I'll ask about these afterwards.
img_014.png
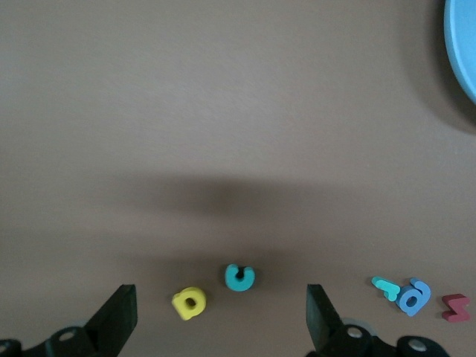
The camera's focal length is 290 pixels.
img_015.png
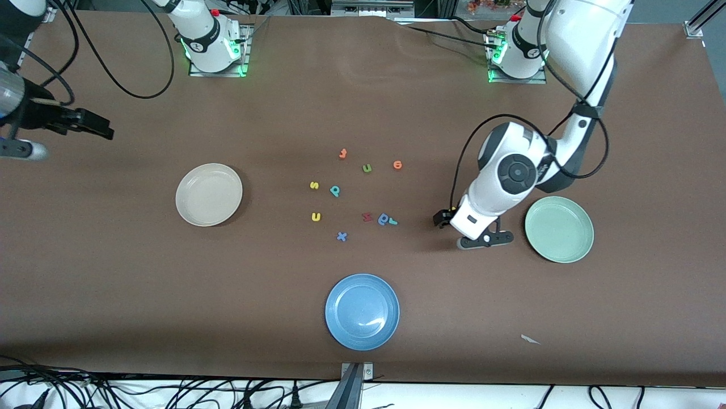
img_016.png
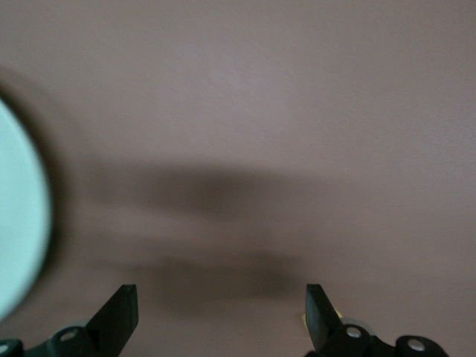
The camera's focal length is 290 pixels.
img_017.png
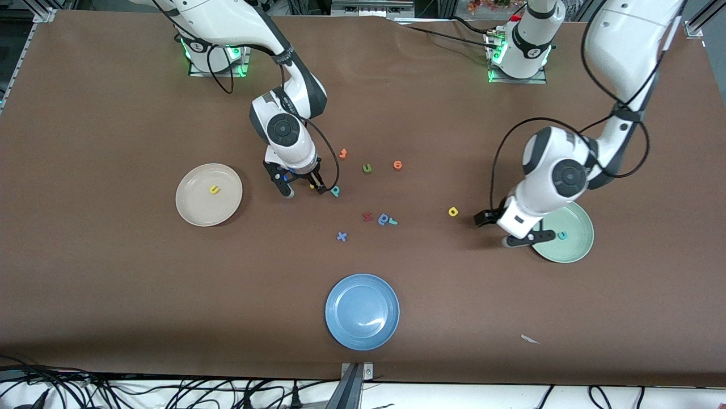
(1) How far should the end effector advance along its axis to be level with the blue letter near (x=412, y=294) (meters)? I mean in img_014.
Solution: 0.099 m.
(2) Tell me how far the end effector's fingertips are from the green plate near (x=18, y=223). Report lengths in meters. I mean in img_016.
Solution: 0.143 m.
